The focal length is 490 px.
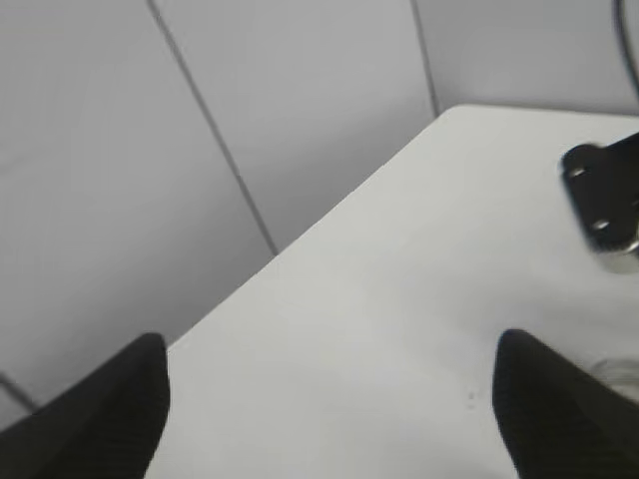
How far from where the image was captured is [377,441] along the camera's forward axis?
0.363 metres

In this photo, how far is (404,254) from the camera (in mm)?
514

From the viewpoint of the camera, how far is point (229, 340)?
480 mm

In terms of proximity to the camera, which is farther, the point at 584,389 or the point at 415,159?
the point at 415,159

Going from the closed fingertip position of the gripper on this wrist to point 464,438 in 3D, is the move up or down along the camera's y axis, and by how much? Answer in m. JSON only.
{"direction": "down", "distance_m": 0.117}

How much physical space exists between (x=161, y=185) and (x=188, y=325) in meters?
0.185

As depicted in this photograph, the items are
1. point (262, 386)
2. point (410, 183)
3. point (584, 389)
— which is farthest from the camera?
point (410, 183)

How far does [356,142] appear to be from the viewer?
2.466 ft

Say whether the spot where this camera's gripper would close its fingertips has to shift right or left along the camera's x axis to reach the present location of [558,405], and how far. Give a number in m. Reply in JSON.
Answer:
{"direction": "right", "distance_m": 0.041}

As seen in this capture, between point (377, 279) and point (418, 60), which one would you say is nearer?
point (377, 279)

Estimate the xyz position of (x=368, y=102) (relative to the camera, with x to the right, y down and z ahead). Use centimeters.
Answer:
(7.5, -18.2, 74.1)

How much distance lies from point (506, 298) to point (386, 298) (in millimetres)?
107

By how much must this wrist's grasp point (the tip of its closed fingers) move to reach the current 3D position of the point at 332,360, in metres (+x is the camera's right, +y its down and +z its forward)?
(0.009, 0.085, 0.310)

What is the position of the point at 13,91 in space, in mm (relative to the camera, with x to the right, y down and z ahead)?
(-267, -115, 432)

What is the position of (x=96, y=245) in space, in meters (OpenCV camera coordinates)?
(-0.231, 0.024, 0.511)

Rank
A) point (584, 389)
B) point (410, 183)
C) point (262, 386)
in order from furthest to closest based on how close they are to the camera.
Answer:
point (410, 183) → point (262, 386) → point (584, 389)

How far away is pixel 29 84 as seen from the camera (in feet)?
1.441

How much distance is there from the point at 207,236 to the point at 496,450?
1.280 ft

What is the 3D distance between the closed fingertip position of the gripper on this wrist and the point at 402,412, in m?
0.285

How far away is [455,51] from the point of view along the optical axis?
703 mm

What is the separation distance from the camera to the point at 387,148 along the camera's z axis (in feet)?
2.631

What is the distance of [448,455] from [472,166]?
361mm

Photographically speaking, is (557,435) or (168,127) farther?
(168,127)

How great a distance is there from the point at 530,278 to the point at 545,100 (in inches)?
12.43

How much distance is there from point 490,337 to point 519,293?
0.056 meters

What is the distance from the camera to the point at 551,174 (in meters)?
0.551

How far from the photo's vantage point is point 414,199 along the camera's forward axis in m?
0.586
